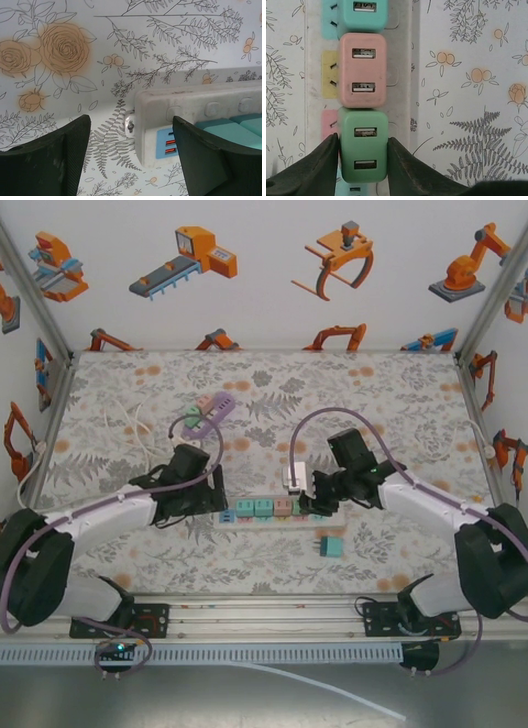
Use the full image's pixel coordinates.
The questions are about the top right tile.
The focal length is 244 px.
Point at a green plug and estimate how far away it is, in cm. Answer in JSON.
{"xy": [364, 148], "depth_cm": 13.3}
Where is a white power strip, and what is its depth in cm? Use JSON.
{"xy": [403, 56], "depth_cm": 17.7}
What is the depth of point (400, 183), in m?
0.09
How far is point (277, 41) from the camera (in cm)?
19.5
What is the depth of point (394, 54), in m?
0.18
